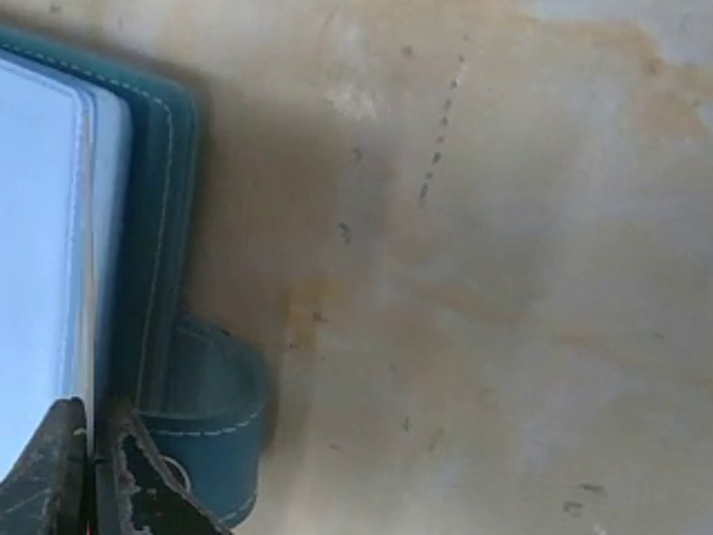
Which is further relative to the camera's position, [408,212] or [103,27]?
[103,27]

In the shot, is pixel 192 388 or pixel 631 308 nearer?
pixel 631 308

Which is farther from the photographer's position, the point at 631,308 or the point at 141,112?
the point at 141,112

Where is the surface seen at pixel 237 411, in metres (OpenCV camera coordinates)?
(-0.021, 0.025, 0.165)

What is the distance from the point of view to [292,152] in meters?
0.152

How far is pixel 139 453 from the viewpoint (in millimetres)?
113

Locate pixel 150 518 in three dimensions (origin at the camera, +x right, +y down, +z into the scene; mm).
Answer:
(-20, 25, 93)

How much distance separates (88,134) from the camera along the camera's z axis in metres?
0.154

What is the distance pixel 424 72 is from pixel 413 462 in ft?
0.192

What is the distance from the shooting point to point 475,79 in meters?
0.135

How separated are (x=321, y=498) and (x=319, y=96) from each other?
0.066 meters

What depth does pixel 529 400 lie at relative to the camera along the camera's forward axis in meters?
0.141

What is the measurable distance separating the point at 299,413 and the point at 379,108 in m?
0.052

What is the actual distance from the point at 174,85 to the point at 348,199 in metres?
0.035

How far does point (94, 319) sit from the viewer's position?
164 mm

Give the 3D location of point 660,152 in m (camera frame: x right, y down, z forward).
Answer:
(0.035, -0.014, 0.126)

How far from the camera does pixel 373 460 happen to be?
6.19 inches

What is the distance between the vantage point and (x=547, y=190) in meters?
0.134

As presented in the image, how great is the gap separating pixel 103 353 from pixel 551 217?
79 millimetres

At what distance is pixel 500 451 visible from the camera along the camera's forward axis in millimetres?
146
